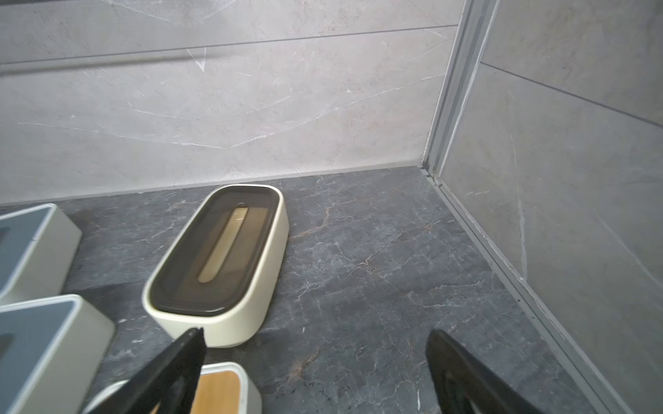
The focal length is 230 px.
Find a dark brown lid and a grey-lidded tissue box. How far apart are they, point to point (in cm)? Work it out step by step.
Dark brown lid: pixel (203, 278), depth ≈ 24.5 cm
Grey-lidded tissue box: pixel (45, 265), depth ≈ 32.4 cm
Offset in the image plane ≈ 26.2 cm
Depth offset = 32.4 - 24.5 = 7.9 cm
Total distance = √(offset in the image plane² + depth offset²) = √(26.2² + 7.9²) = 27.4 cm
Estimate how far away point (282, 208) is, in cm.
31.7
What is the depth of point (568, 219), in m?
0.287
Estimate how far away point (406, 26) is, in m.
0.370
